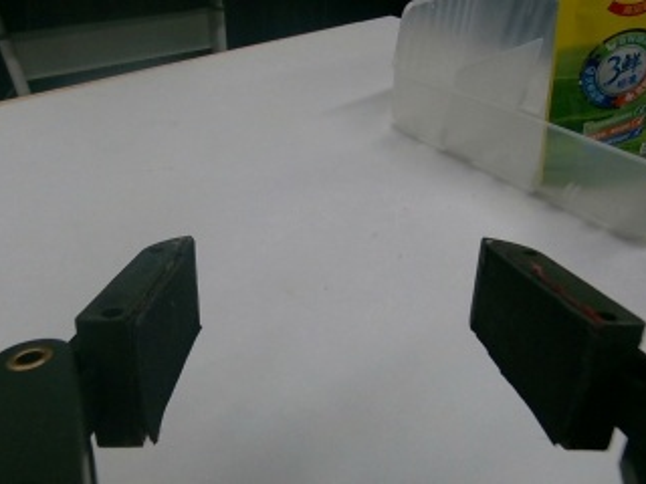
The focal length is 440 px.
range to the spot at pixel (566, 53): 26.8 cm
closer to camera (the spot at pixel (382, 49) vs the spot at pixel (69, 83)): the spot at pixel (382, 49)
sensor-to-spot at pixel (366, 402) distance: 18.9 cm
